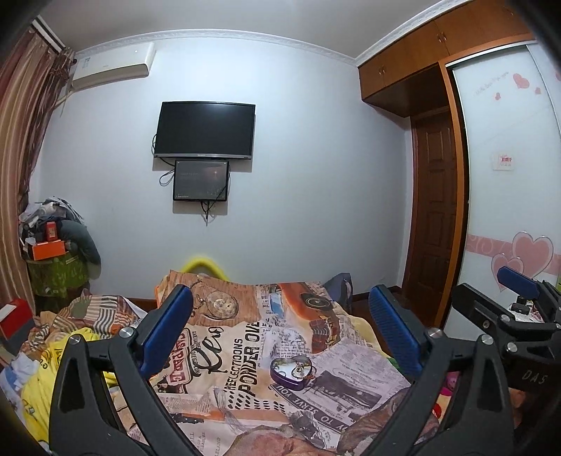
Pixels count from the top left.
Which has the larger distance to the camera, the printed blanket seen at (224, 350) or the heart-shaped tin seen at (291, 373)?
the printed blanket
Which is nearest the camera out of the surface at (112, 147) and the surface at (261, 407)?
the surface at (261, 407)
Determine whether the surface at (193, 389) is located at a distance greater than 75 cm from the camera.
no
